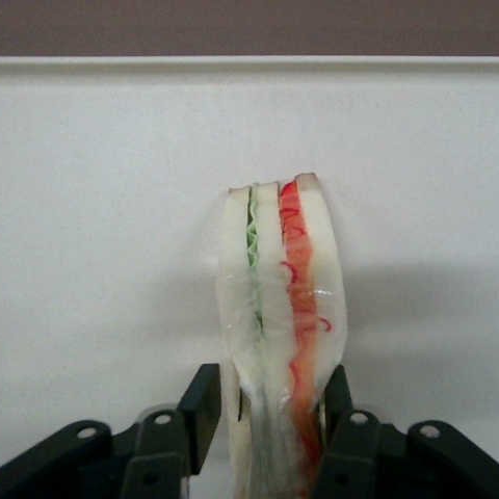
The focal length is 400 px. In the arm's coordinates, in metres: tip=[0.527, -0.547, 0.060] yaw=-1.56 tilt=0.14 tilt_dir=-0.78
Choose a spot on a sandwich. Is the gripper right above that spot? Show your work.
Sandwich: pixel (281, 321)
Going straight down, the gripper lands at: (274, 383)
Gap right in the picture ≈ 0.002 m
Gap up in the picture ≈ 0.028 m
Picture right, in the arm's axes = (cos(yaw), sin(yaw)) = (cos(-1.56), sin(-1.56)) = (0.011, -1.000)
Picture up, in the arm's axes = (-sin(yaw), cos(yaw)) = (1.000, 0.011)
Move = gap right × picture right + gap up × picture up = 0.002 × (0.011, -1.000) + 0.028 × (1.000, 0.011) = (0.028, -0.002) m
Goal = tip + move = (0.527, -0.547) + (0.028, -0.002) = (0.555, -0.549) m
Length of the move = √(0.028² + (-0.002)²) = 0.028 m
Lined up (within 0.02 m)? 0.028 ≥ 0.02, so no
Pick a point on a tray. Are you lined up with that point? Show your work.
Tray: pixel (468, 187)
Going straight down, the gripper lands at: (274, 383)
Gap right in the picture ≈ 0.107 m
Gap up in the picture ≈ 0.083 m
Picture right, in the arm's axes = (cos(yaw), sin(yaw)) = (cos(-1.56), sin(-1.56)) = (0.011, -1.000)
Picture up, in the arm's axes = (-sin(yaw), cos(yaw)) = (1.000, 0.011)
Move = gap right × picture right + gap up × picture up = 0.107 × (0.011, -1.000) + 0.083 × (1.000, 0.011) = (0.084, -0.106) m
Goal = tip + move = (0.527, -0.547) + (0.084, -0.106) = (0.611, -0.653) m
Length of the move = √(0.084² + (-0.106)²) = 0.135 m
Lined up (within 0.02 m)? 0.135 ≥ 0.02, so no
